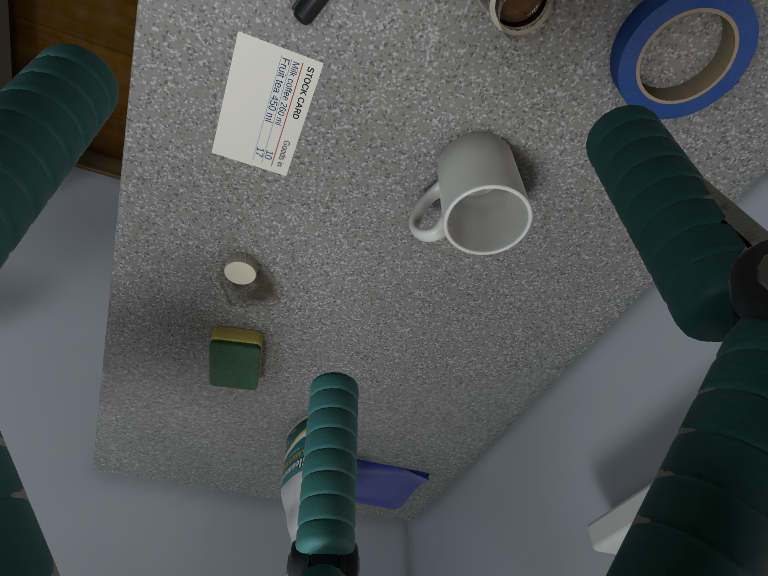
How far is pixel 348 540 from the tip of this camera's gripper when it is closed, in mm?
72

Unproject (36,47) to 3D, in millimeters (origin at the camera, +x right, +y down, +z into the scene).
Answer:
(-839, -581, 1406)

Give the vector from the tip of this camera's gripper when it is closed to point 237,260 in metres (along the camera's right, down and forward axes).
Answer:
(-0.159, -0.018, 0.531)

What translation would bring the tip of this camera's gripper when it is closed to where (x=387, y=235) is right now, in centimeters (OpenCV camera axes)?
(1.1, -4.6, 52.7)

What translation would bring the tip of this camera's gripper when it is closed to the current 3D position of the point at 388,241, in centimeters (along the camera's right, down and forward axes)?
(1.3, -3.9, 53.4)

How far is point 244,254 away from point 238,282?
0.117 feet

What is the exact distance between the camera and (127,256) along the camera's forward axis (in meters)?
0.673

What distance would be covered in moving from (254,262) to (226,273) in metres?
0.034

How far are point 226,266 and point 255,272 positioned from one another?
0.033 metres

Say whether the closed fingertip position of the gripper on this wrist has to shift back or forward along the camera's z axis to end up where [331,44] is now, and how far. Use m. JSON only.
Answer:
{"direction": "forward", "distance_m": 0.375}

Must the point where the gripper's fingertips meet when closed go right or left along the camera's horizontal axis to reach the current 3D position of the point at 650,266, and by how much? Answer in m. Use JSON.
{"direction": "right", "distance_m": 0.048}

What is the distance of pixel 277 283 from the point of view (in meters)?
0.708

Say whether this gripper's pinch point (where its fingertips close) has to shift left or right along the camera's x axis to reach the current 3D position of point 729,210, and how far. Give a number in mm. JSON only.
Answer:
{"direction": "right", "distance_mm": 57}

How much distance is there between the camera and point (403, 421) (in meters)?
0.929

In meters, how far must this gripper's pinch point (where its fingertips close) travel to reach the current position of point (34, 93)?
0.064

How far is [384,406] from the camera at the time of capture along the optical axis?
0.898 metres

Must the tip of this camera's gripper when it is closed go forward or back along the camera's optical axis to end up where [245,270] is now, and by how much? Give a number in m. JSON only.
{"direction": "forward", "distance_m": 0.538}

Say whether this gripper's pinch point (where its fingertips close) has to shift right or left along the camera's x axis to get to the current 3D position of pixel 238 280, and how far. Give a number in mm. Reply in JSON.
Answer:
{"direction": "left", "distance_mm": 162}

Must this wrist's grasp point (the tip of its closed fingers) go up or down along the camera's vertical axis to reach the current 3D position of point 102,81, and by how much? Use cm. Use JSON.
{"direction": "up", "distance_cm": 2.1}

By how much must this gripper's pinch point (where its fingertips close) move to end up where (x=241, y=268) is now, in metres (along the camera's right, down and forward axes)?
(-0.155, -0.009, 0.536)
